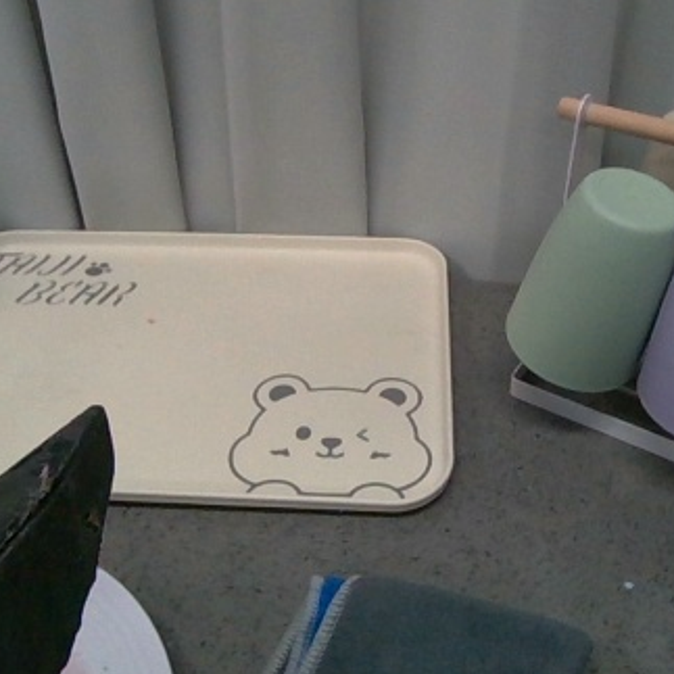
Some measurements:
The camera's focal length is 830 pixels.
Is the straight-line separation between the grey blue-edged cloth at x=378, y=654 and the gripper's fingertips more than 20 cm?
yes

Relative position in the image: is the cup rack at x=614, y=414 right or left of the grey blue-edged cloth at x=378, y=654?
right

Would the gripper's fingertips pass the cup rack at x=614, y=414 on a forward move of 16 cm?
no

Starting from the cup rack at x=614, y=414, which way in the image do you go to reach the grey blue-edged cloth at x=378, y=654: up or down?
down

